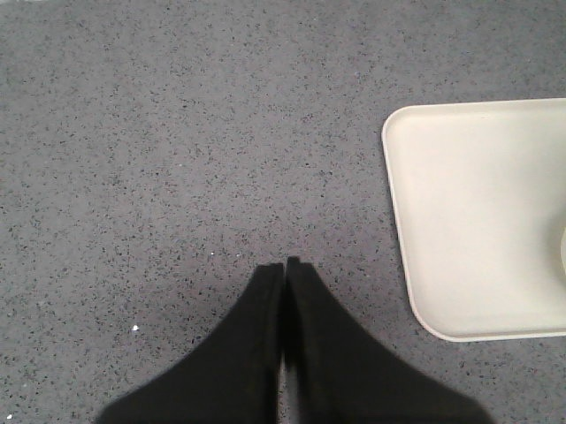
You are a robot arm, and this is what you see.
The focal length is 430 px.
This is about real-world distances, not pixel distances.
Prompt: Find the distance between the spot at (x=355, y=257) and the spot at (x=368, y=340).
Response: 310mm

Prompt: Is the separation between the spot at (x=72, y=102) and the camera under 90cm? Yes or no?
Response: yes

